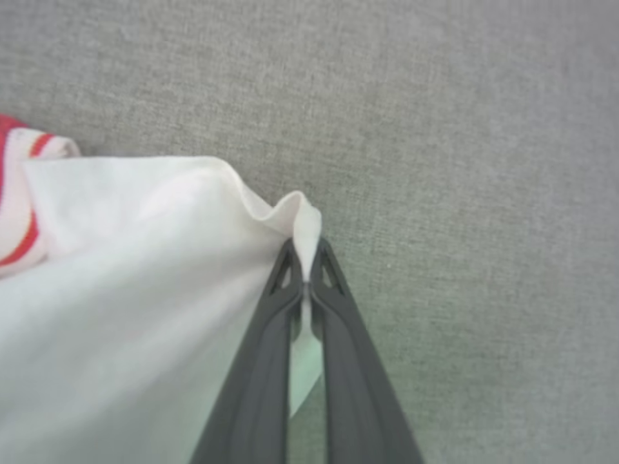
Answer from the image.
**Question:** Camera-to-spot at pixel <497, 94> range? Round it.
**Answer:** around 5in

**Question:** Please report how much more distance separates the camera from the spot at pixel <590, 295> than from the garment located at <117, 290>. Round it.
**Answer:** around 2in

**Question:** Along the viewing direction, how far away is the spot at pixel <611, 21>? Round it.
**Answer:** around 6in

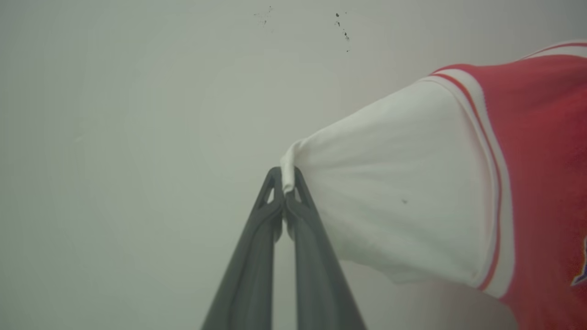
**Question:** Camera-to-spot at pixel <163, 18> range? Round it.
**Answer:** around 13in

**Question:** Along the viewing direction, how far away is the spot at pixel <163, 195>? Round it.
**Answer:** around 13in

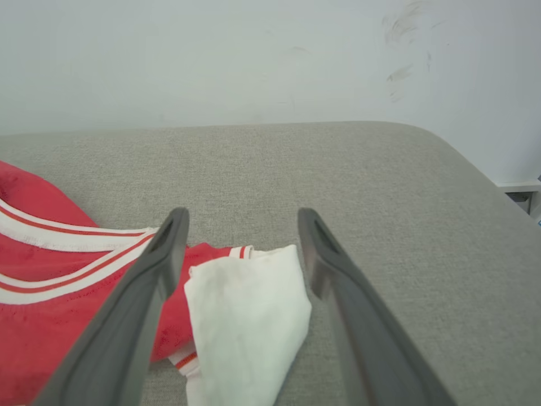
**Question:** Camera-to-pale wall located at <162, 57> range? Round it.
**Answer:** around 19in

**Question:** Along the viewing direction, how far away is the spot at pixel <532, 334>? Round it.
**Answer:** around 8in

